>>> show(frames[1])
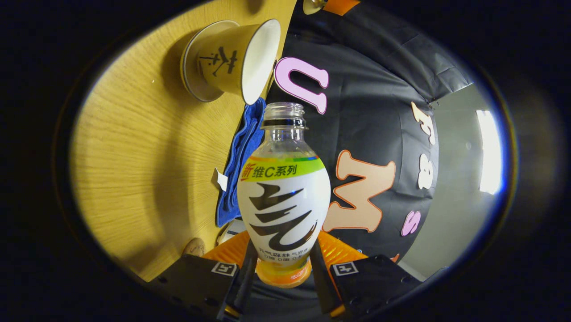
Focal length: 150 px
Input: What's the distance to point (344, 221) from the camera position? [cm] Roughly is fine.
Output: Around 66 centimeters.
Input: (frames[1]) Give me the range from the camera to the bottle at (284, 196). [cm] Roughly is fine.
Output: Around 7 centimeters.
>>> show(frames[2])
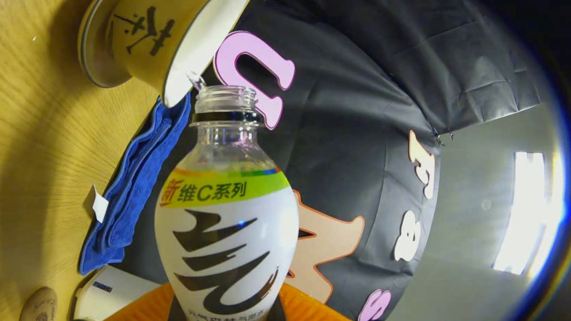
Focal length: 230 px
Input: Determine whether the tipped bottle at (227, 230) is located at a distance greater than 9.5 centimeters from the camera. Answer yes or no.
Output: No.
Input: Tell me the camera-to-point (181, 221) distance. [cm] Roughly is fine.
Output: Around 6 centimeters.
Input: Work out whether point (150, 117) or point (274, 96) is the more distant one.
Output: Point (274, 96).
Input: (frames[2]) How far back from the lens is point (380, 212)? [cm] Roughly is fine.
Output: Around 84 centimeters.
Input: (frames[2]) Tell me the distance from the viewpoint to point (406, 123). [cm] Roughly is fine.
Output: Around 107 centimeters.
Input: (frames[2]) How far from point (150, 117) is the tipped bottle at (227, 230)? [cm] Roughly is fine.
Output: Around 34 centimeters.
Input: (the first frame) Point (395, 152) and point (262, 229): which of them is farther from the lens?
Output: Point (395, 152).
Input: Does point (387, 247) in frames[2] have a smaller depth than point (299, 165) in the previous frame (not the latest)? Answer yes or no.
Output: No.
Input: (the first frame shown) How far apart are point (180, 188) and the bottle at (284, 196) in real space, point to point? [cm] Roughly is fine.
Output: Around 15 centimeters.
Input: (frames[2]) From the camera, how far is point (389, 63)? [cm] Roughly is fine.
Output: Around 110 centimeters.
